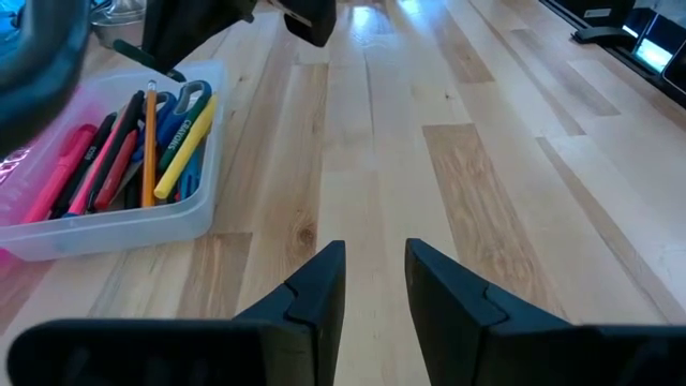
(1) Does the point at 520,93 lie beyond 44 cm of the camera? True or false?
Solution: false
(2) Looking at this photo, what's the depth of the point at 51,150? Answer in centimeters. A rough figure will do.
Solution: 26 cm
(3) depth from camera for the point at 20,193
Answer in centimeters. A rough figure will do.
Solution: 23 cm
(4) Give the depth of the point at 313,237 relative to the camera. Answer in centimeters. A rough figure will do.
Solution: 23 cm
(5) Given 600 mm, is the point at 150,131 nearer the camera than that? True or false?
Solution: true
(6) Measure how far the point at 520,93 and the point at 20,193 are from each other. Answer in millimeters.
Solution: 415 mm
